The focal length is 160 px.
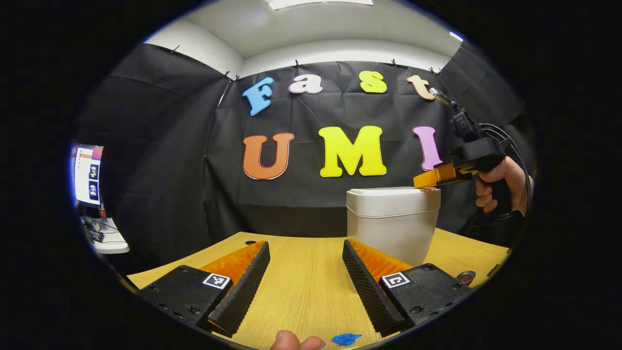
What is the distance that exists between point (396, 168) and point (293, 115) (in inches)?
24.46

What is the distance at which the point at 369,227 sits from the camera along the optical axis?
0.24 m

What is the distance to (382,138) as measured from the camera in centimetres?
69.9

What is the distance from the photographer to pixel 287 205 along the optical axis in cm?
70.7

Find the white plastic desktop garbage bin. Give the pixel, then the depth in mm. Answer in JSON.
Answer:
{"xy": [392, 228], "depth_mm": 228}

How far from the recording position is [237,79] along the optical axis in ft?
2.83

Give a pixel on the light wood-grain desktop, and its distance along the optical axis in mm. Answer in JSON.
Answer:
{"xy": [301, 291], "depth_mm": 270}

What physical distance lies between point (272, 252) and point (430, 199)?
0.52 meters

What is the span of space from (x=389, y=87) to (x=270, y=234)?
1.19 metres

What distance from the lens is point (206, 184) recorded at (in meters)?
0.73

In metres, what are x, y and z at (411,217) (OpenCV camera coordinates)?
(0.181, 0.080, 0.223)

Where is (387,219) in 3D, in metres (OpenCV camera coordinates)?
(0.132, 0.081, 0.229)

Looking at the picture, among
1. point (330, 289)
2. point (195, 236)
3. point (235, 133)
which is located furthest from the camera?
point (235, 133)

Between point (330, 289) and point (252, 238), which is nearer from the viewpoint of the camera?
point (330, 289)

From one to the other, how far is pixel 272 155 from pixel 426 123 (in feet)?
2.97

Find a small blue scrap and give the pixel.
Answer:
(345, 338)

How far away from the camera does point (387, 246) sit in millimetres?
231

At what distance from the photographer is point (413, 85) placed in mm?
682

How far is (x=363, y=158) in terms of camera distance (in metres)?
0.70
